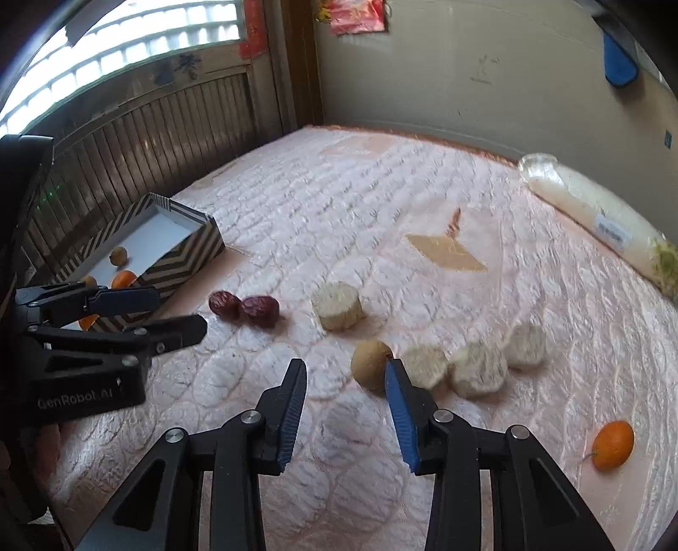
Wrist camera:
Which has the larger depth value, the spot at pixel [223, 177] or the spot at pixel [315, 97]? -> the spot at pixel [315, 97]
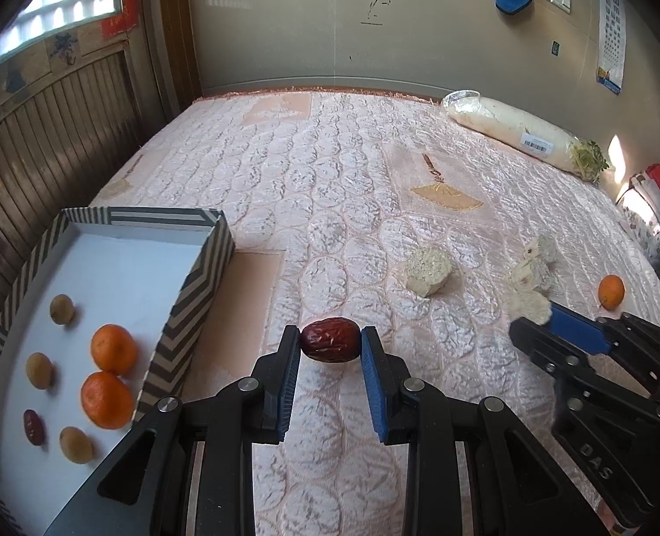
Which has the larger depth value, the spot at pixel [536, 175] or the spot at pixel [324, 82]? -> the spot at pixel [324, 82]
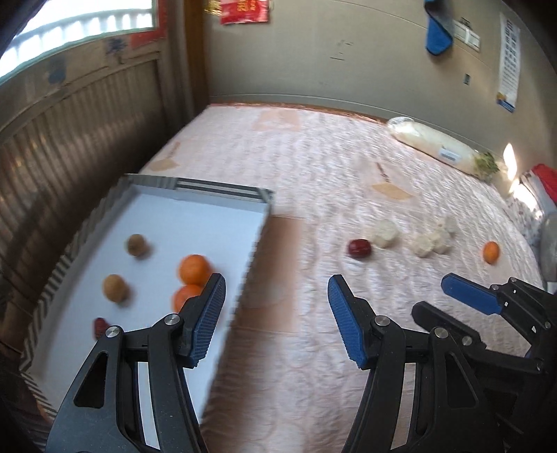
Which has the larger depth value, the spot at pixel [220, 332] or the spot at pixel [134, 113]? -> the spot at pixel [134, 113]
